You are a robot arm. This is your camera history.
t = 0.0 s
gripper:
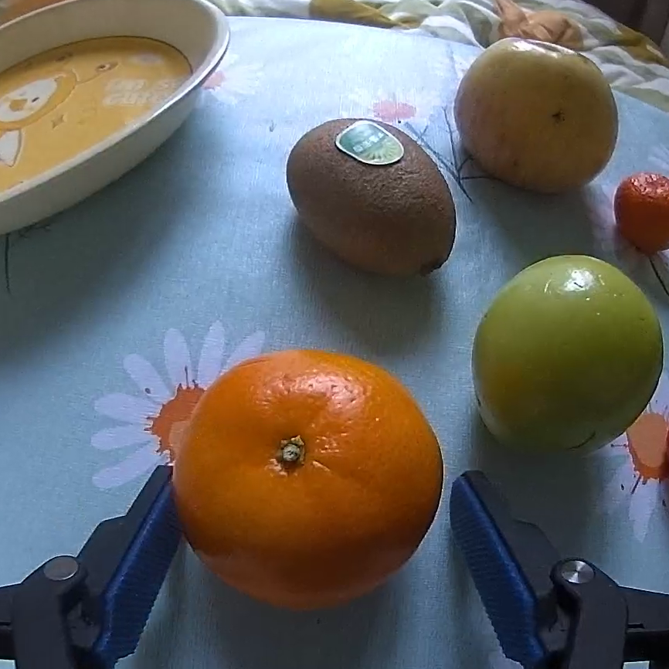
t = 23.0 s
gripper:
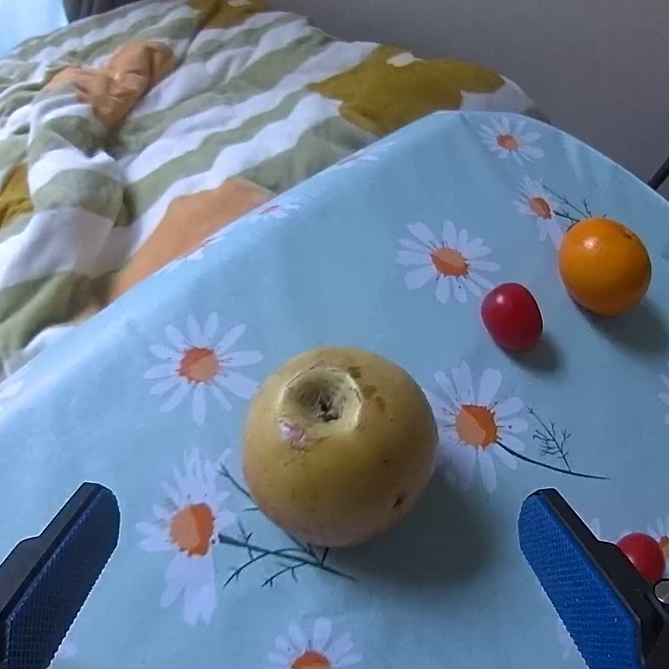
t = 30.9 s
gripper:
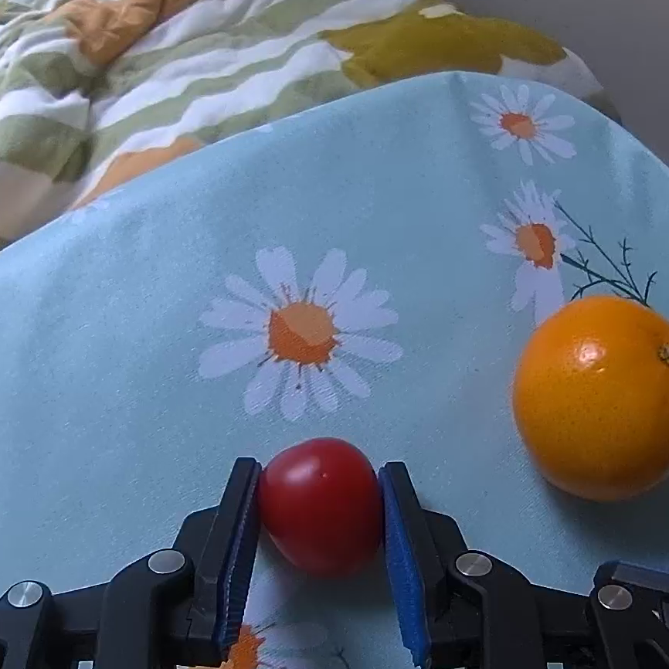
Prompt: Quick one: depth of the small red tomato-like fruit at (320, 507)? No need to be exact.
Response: Roughly 100 mm

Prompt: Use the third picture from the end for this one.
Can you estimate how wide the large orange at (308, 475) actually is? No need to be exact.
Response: Roughly 54 mm

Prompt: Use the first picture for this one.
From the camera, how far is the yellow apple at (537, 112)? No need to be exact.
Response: Roughly 147 mm

